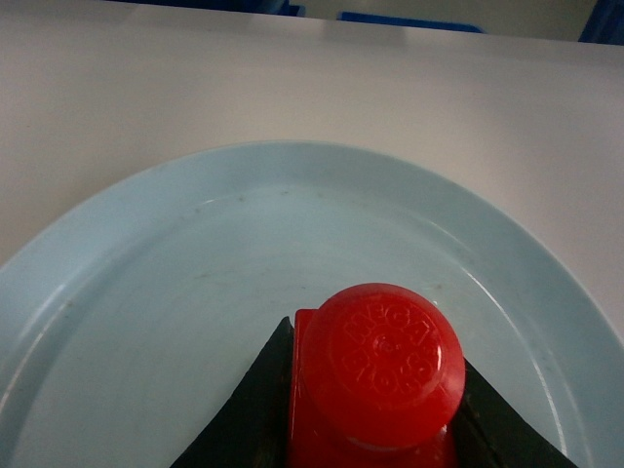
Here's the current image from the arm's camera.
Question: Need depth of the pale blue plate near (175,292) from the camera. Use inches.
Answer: Estimated at 4.9 inches.

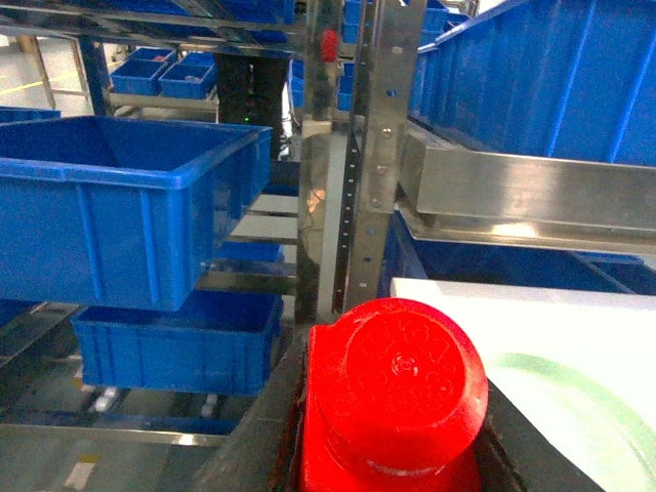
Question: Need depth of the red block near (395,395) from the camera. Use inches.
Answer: Estimated at 2.5 inches.

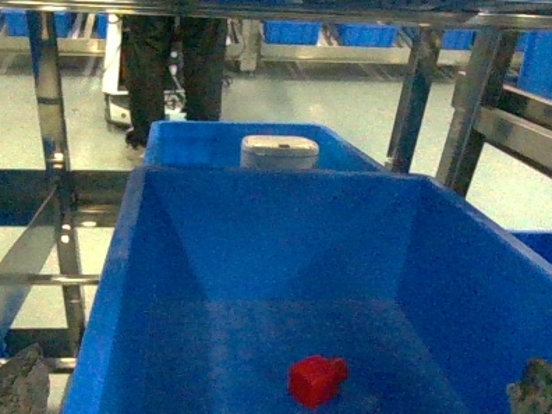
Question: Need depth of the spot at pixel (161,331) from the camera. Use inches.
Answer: Estimated at 24.4 inches.

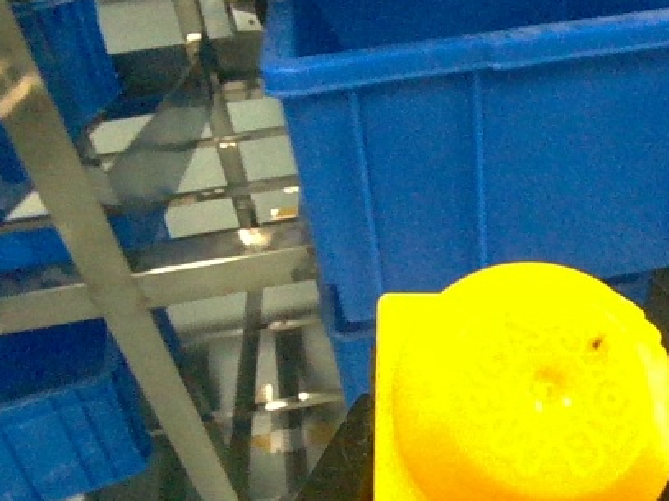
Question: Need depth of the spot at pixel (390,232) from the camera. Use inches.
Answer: Estimated at 15.6 inches.

